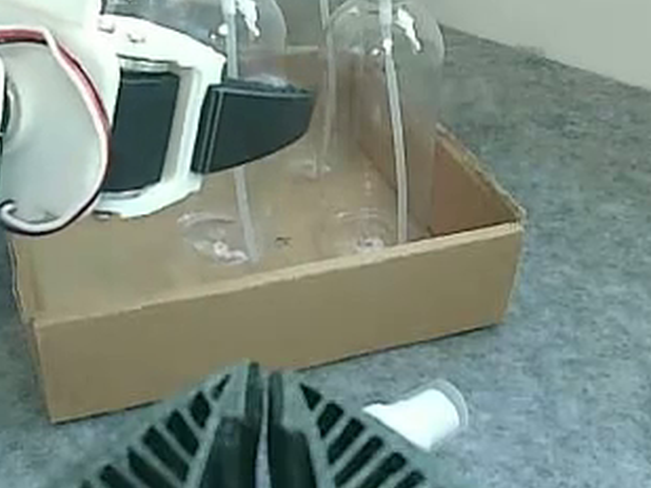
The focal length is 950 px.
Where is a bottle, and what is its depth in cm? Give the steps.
Pixel: (386, 43)
Edges: (329, 40), (441, 42)
Size in pixels = sqrt((441 - 329)^2 + (42 - 40)^2) = 112 px
Actual size: about 3.6 cm
Distance = focal length * actual size / size in pixels = 950 * 3.6 / 112 = 30.5 cm
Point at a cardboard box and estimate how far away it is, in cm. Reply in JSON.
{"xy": [129, 316], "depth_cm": 25.9}
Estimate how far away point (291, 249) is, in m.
0.350
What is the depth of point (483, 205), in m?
0.321
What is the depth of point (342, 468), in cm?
10.6
